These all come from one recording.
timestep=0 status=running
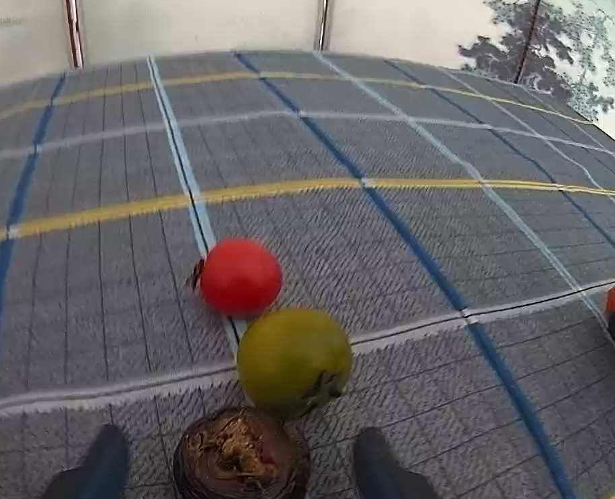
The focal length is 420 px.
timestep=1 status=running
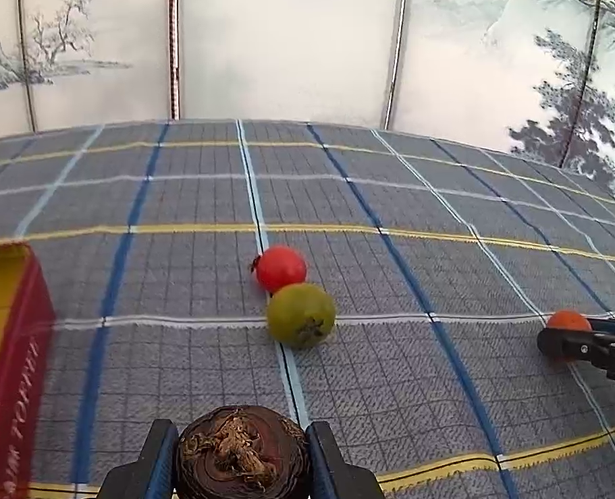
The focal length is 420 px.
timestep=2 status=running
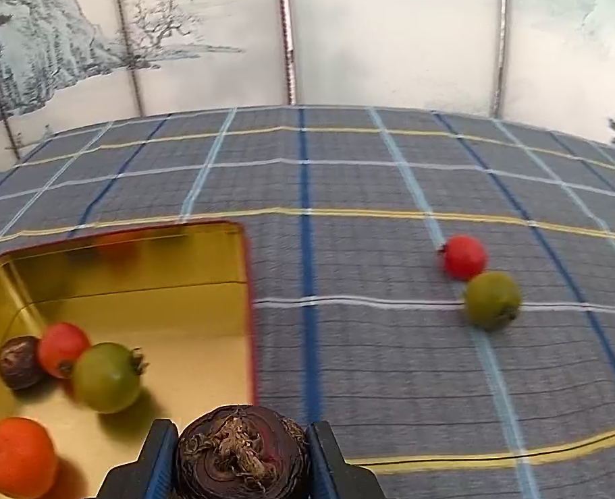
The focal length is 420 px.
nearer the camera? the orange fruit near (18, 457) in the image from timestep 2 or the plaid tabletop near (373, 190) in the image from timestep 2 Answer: The orange fruit.
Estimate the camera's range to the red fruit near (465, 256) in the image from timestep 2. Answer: 26.6 centimetres.
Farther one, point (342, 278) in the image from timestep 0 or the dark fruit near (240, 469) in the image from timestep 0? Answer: Point (342, 278) in the image from timestep 0.
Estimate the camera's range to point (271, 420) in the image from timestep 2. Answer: 10.4 centimetres.
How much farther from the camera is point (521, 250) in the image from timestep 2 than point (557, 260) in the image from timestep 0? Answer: 7.3 centimetres.
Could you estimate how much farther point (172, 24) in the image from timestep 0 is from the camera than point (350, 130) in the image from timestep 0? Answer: 37.3 centimetres.
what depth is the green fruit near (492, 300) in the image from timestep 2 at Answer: 22.4 centimetres.
